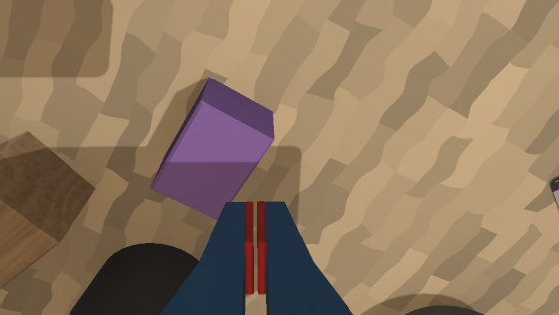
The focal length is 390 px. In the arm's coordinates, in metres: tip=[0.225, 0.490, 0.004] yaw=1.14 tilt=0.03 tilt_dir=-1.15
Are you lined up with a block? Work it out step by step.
Block: pixel (214, 149)
Where the gripper would land: (256, 165)
Offset right in the image ≈ -0.015 m
Offset up in the image ≈ 0.007 m
Image right, in the arm's axes = (cos(yaw), sin(yaw)) = (cos(1.14), sin(1.14)) = (0.418, 0.909)
Image up, in the arm's axes = (-sin(yaw), cos(yaw)) = (-0.909, 0.418)
Move = offset right × image right + offset up × image up = -0.015 × (0.418, 0.909) + 0.007 × (-0.909, 0.418) = (-0.013, -0.011) m
Goal = tip + move = (0.225, 0.490) + (-0.013, -0.011) = (0.212, 0.479) m
Length of the move = √((-0.013)² + (-0.011)²) = 0.017 m
Lined up (within 0.02 m)? 0.017 < 0.02, so yes
